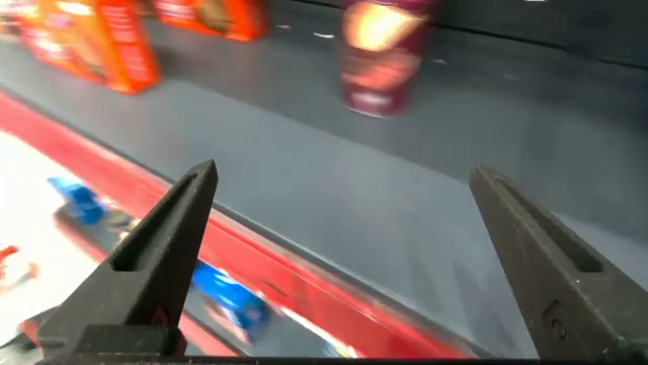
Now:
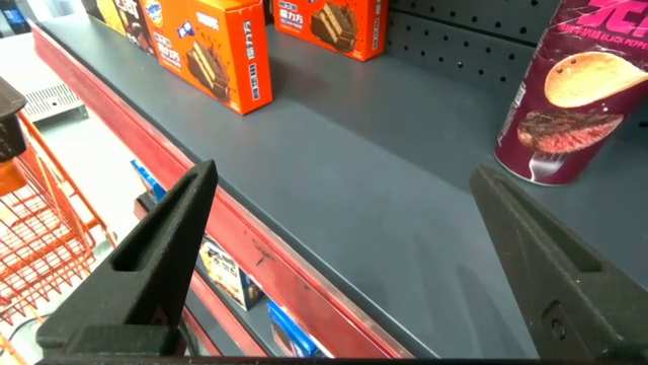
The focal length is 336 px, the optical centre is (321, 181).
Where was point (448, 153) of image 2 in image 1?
[311, 105]
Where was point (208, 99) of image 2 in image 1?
[95, 86]
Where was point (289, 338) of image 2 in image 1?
[215, 302]
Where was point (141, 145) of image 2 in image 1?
[32, 137]
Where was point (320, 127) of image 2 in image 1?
[202, 98]
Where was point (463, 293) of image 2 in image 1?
[311, 200]
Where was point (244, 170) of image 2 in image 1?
[130, 139]
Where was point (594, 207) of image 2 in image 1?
[421, 130]
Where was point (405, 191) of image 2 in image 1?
[273, 137]
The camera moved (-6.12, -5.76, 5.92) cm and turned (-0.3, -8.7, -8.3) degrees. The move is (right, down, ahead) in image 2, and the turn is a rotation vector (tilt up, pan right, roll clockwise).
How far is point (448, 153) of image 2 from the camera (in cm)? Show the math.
Match in image 1: (311, 105)
Lens distortion: small
Without the rotation = (311, 105) rotated by (0.3, 8.7, 8.3) degrees = (373, 105)
Parallax in x = 373 - 448 = -75 px
Pixels from centre = 373 - 321 = 52 px
Depth = (focal length * move right - pixels from centre * move ahead) / parallax = (336 * (-6.12) - 52 * 5.92) / (-75) = (-2056.32 - 307.84) / (-75) = -2364.16 / (-75) = 31.5 cm
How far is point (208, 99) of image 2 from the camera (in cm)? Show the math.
Match in image 1: (95, 86)
Lens distortion: small
Without the rotation = (95, 86) rotated by (0.3, 8.7, 8.3) degrees = (177, 66)
Parallax in y = 66 - 99 = -33 px
Pixels from centre = 66 - 181 = -115 px
Depth = (focal length * move down - pixels from centre * move ahead) / parallax = (336 * (-5.76) - (-115) * 5.92) / (-33) = (-1935.36 - (-680.8)) / (-33) = -1254.56 / (-33) = 38.0 cm
